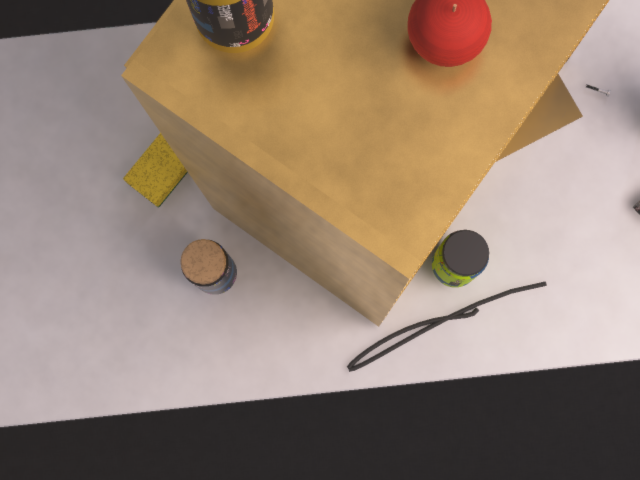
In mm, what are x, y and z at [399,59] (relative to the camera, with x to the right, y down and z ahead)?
(64, -145, 824)

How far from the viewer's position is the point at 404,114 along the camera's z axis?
0.817 metres

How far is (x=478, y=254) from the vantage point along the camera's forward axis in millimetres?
1288

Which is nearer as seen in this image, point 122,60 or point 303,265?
point 303,265

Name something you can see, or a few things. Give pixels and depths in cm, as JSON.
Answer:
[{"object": "sponge", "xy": [156, 172], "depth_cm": 141.6}]

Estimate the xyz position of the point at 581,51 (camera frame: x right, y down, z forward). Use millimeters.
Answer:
(373, -269, 1458)

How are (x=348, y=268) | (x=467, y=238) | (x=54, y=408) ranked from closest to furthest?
(x=348, y=268) < (x=467, y=238) < (x=54, y=408)

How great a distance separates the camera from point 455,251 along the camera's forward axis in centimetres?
128.9

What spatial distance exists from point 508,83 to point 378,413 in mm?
1307

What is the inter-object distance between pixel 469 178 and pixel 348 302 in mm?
581

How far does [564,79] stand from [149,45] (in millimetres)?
793

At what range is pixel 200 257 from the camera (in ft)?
4.224

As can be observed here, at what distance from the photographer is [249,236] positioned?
4.685 feet

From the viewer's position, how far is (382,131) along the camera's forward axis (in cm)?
81.5

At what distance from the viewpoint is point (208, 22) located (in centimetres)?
76.5

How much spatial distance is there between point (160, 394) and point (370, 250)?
0.681 m

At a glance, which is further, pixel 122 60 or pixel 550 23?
pixel 122 60

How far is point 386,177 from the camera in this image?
0.810 metres
